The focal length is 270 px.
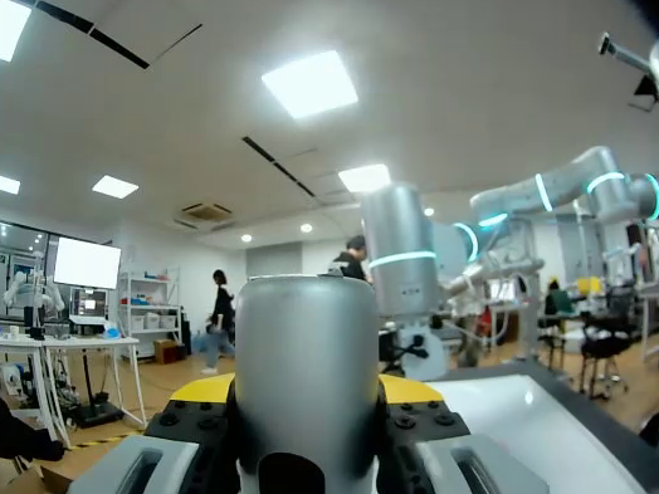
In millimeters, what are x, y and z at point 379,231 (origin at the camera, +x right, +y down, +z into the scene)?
(69, -21, 365)

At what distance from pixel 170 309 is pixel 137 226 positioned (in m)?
1.715

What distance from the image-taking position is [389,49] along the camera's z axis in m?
1.511

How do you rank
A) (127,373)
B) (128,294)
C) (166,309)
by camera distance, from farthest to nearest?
1. (166,309)
2. (128,294)
3. (127,373)

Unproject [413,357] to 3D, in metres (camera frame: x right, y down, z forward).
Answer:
(0.110, 0.141, 0.311)

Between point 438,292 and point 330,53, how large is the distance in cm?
176.6

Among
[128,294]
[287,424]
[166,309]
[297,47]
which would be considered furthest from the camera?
[166,309]

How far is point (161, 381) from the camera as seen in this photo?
8.375 ft

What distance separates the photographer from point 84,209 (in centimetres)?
307.9

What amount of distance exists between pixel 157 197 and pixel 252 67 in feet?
8.960

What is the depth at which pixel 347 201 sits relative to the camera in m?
4.253

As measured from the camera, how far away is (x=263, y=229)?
5.031m

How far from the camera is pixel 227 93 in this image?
1.820m

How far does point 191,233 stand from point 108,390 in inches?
146.73

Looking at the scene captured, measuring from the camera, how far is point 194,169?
283.7cm

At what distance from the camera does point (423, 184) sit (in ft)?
12.037

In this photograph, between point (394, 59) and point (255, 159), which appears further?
point (255, 159)

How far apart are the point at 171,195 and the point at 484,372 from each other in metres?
4.064

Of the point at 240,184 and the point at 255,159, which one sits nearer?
the point at 255,159

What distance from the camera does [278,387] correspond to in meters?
0.070

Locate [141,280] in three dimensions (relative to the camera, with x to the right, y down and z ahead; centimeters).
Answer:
(-334.8, 56.6, 387.9)

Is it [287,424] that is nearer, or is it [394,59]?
[287,424]

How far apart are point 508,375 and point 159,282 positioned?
16.444 ft
